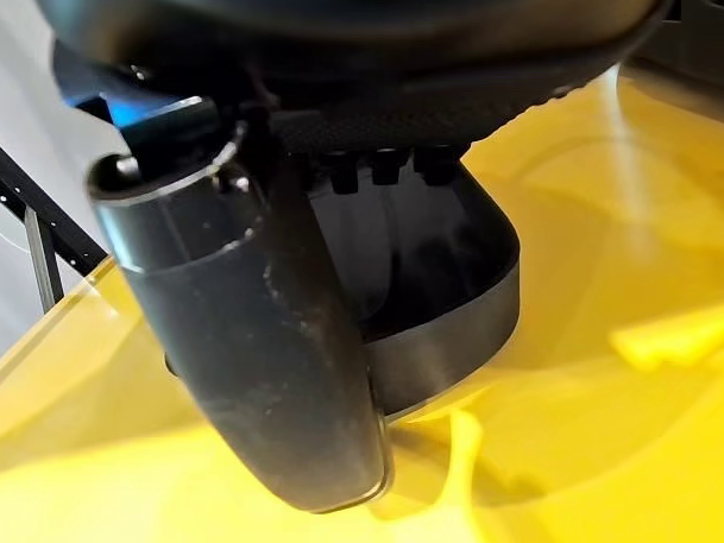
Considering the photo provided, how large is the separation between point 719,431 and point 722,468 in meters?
0.01

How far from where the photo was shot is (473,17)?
0.158 ft

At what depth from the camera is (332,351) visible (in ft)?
0.21

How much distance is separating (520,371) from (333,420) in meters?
0.09

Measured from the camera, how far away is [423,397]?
109 millimetres

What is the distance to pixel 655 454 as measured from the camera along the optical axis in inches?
4.11

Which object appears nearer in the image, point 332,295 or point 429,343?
point 332,295

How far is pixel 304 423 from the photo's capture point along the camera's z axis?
0.223 ft

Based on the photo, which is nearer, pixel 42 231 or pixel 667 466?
pixel 667 466

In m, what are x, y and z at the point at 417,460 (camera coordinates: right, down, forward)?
(0.019, 0.066, 0.124)

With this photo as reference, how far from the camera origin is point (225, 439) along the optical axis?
70 mm

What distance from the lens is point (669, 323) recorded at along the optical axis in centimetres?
12.7

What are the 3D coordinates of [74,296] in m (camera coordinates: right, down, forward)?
(-0.366, 0.032, 0.448)

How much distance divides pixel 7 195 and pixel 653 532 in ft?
2.25

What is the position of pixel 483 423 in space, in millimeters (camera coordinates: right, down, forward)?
(42, 53, 126)

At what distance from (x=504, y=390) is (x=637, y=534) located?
5.1 centimetres

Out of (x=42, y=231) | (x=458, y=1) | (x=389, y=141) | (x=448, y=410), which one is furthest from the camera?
(x=42, y=231)

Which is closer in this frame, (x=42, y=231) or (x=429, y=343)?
(x=429, y=343)

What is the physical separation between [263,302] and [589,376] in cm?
12.1

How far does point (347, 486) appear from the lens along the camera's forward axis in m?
0.08

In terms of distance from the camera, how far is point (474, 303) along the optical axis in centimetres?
10.3

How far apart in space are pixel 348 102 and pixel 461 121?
21 millimetres

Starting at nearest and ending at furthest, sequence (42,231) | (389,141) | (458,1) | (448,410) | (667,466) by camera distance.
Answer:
(458,1) < (389,141) < (667,466) < (448,410) < (42,231)
